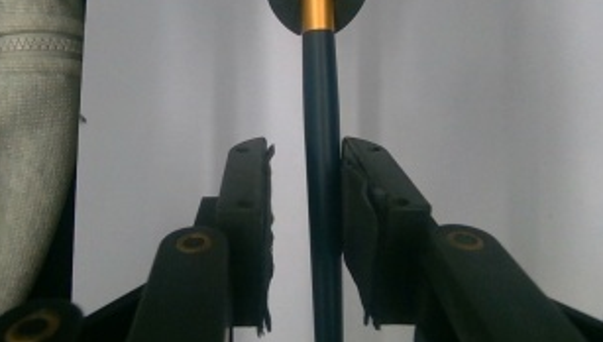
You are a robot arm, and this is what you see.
So is the dark barrel located at 321,97 further from the camera than 6.9 centimetres, would you say? True or false? Answer: True
So is the point at 309,260 further from the camera than 30 centimetres, would you say? True or false? Answer: False
So is the point at 32,93 further from the camera than 37 centimetres, would you say? True or false? Answer: False
So is the point at 289,173 further from the camera than 10 centimetres, would you say? True or false? Answer: True
So is the point at 260,118 further from the camera than 21 centimetres, would you say? True or false? Answer: False
So is the point at 364,42 further from the camera than 20 centimetres, would you say? True or false? Answer: False
